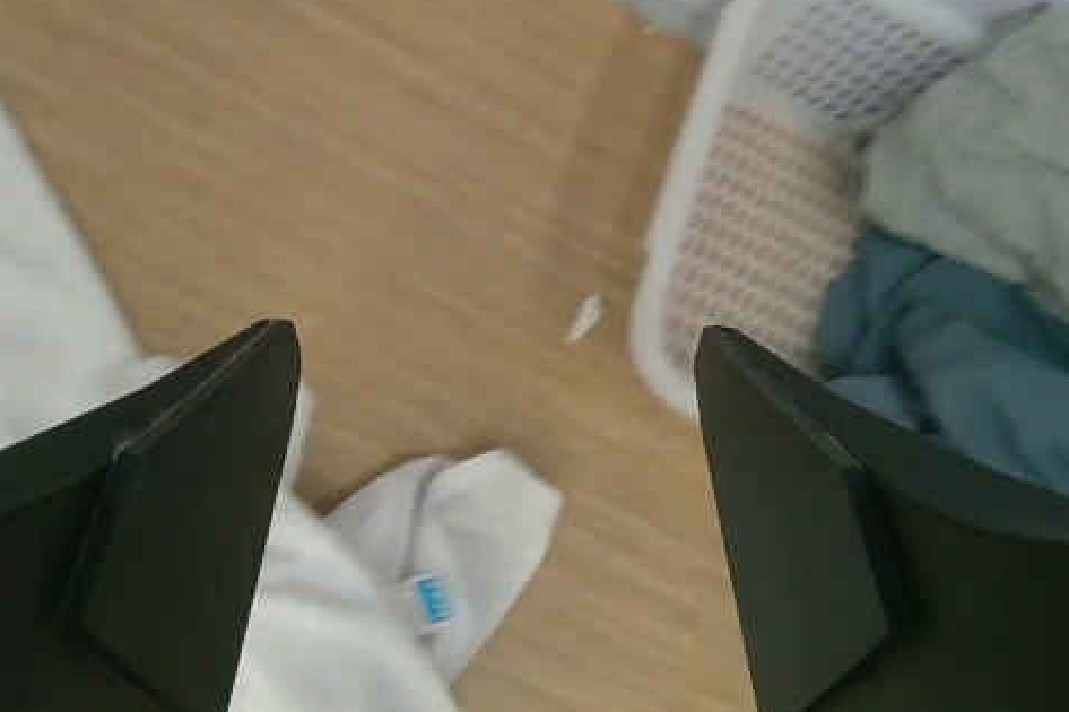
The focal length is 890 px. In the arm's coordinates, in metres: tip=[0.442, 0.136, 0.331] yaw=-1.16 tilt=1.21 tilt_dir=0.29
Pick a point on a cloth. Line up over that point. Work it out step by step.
Cloth: at (1043, 170)
Where the gripper would land: (310, 463)
Offset right in the picture ≈ 0.354 m
Offset up in the picture ≈ 0.149 m
Picture right, in the arm's axes = (cos(yaw), sin(yaw)) = (cos(-1.16), sin(-1.16)) = (0.399, -0.917)
Picture up, in the arm's axes = (-sin(yaw), cos(yaw)) = (0.917, 0.399)
Move = offset right × picture right + offset up × picture up = 0.354 × (0.399, -0.917) + 0.149 × (0.917, 0.399) = (0.278, -0.265) m
New position = tip + move = (0.442, 0.136) + (0.278, -0.265) = (0.720, -0.129) m
Distance to move = √(0.278² + (-0.265)²) = 0.384 m
Lined up before the move (within 0.02 m)? 0.384 ≥ 0.02, so no
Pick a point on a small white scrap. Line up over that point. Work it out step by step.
Small white scrap: at (591, 310)
Where the gripper would land: (310, 463)
Offset right in the picture ≈ 0.145 m
Offset up in the picture ≈ 0.085 m
Picture right, in the arm's axes = (cos(yaw), sin(yaw)) = (cos(-1.16), sin(-1.16)) = (0.399, -0.917)
Picture up, in the arm's axes = (-sin(yaw), cos(yaw)) = (0.917, 0.399)
Move = offset right × picture right + offset up × picture up = 0.145 × (0.399, -0.917) + 0.085 × (0.917, 0.399) = (0.136, -0.099) m
New position = tip + move = (0.442, 0.136) + (0.136, -0.099) = (0.578, 0.037) m
Distance to move = √(0.136² + (-0.099)²) = 0.168 m
Lined up before the move (within 0.02 m)? 0.168 ≥ 0.02, so no
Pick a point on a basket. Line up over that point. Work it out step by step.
Basket: at (823, 46)
Where the gripper would land: (310, 463)
Offset right in the picture ≈ 0.266 m
Offset up in the picture ≈ 0.235 m
Picture right, in the arm's axes = (cos(yaw), sin(yaw)) = (cos(-1.16), sin(-1.16)) = (0.399, -0.917)
Picture up, in the arm's axes = (-sin(yaw), cos(yaw)) = (0.917, 0.399)
Move = offset right × picture right + offset up × picture up = 0.266 × (0.399, -0.917) + 0.235 × (0.917, 0.399) = (0.322, -0.150) m
New position = tip + move = (0.442, 0.136) + (0.322, -0.150) = (0.764, -0.014) m
Distance to move = √(0.322² + (-0.150)²) = 0.355 m
Lined up before the move (within 0.02 m)? 0.355 ≥ 0.02, so no
